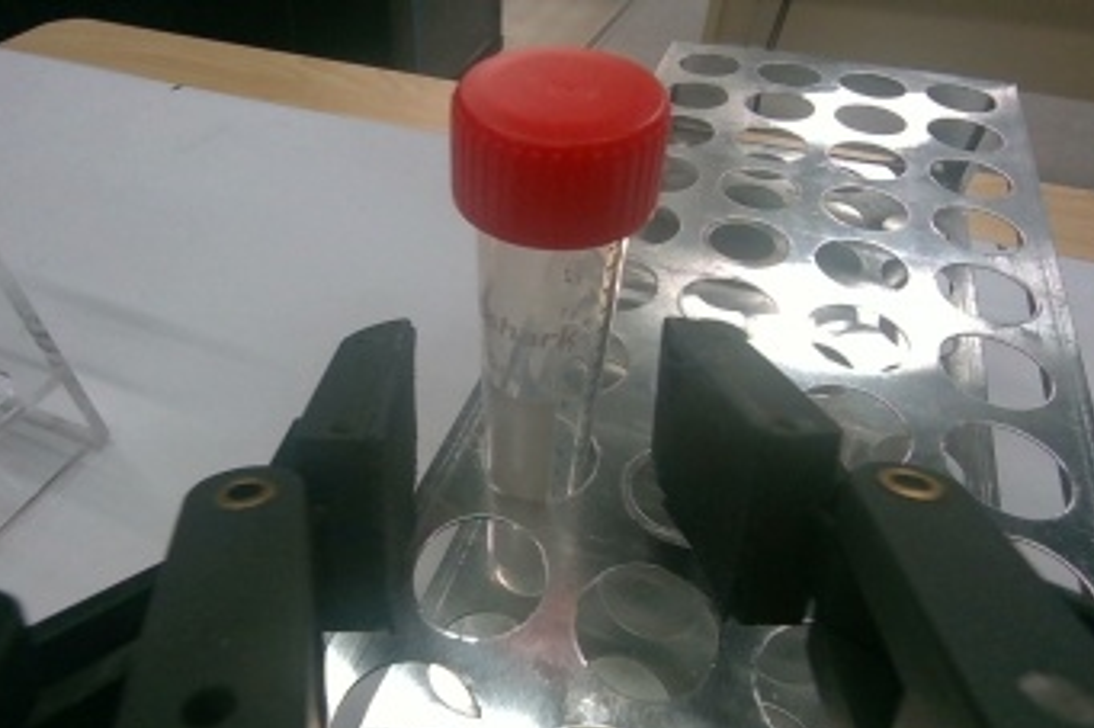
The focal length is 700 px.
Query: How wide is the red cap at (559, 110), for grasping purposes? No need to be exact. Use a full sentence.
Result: For the red cap at (559, 110), the width is 2 cm.
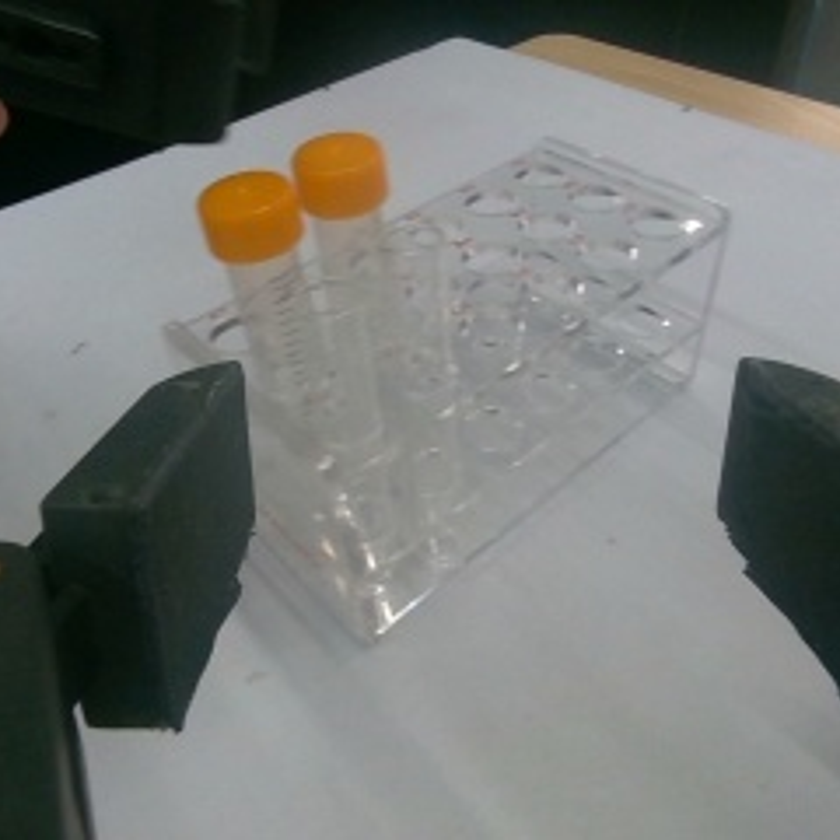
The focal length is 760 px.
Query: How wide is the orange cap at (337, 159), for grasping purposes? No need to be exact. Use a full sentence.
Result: For the orange cap at (337, 159), the width is 2 cm.
